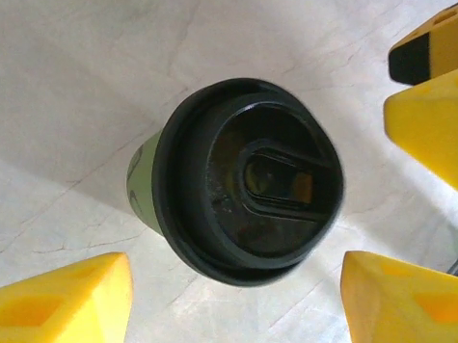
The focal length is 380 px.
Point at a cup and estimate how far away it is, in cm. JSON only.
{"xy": [236, 181], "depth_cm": 14.5}
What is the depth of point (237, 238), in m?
0.143
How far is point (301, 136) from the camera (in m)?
0.166
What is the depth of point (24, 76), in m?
0.223
